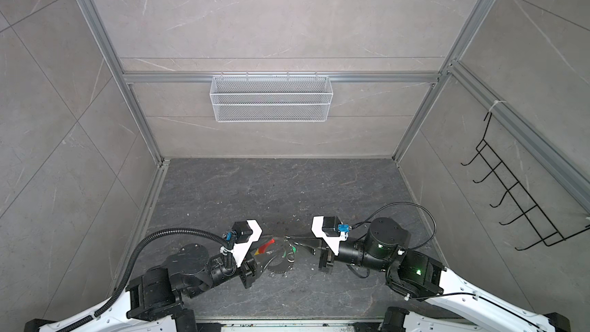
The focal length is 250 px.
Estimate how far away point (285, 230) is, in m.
0.983
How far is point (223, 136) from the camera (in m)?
1.162
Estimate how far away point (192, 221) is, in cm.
100.6
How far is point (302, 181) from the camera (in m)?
1.139
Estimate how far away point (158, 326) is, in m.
0.615
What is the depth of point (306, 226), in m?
0.993
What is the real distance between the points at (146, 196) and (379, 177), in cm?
108.6
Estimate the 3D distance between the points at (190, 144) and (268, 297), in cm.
77.2
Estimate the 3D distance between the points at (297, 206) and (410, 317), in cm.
53.4
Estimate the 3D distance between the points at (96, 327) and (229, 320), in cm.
45.4
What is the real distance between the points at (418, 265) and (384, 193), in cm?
68.2
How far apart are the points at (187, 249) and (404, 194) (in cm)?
99.9
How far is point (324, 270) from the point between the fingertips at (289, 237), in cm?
10.0
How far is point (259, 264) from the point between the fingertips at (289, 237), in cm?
10.6
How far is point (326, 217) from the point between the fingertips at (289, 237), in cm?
12.8
